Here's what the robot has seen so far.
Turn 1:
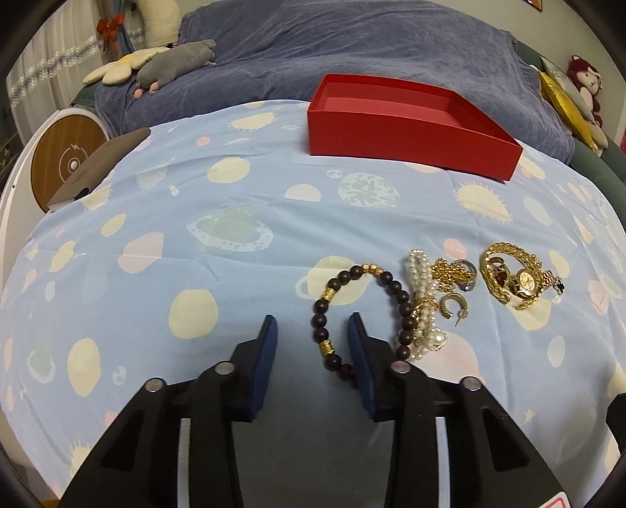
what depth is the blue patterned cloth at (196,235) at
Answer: 16.7cm
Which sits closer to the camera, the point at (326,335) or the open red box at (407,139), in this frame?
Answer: the point at (326,335)
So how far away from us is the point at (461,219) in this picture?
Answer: 17.2cm
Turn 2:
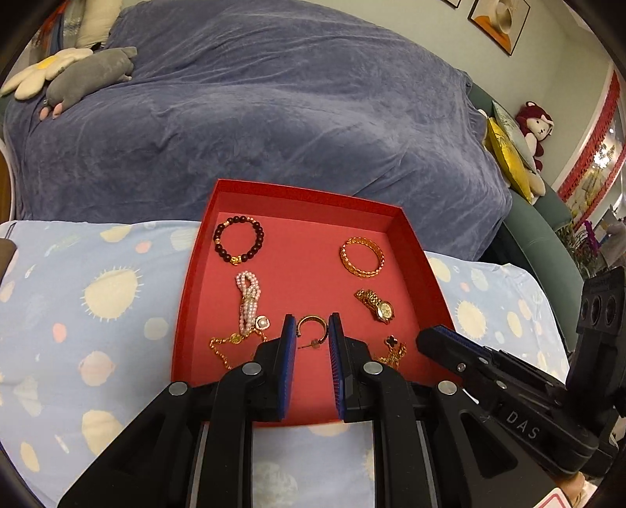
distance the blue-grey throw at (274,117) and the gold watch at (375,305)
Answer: 56.1cm
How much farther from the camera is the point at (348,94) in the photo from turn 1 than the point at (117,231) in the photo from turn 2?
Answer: 14.6cm
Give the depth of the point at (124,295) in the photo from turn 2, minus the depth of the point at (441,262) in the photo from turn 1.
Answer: 3.1cm
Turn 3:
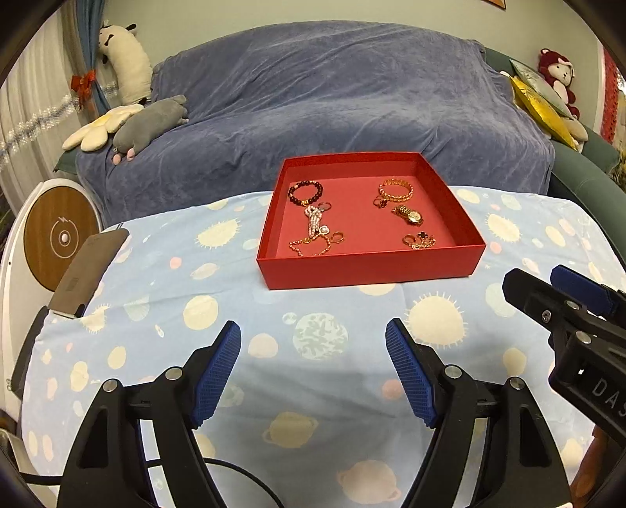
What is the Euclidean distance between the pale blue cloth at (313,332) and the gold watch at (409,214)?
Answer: 20.5cm
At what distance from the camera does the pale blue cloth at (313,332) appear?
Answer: 22.5cm
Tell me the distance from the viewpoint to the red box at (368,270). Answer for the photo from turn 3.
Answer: 23.8cm
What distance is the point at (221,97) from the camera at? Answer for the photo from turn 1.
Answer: 66.4cm
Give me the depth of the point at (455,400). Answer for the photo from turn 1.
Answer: 6.2cm
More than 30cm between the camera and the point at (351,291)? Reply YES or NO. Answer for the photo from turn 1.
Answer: NO
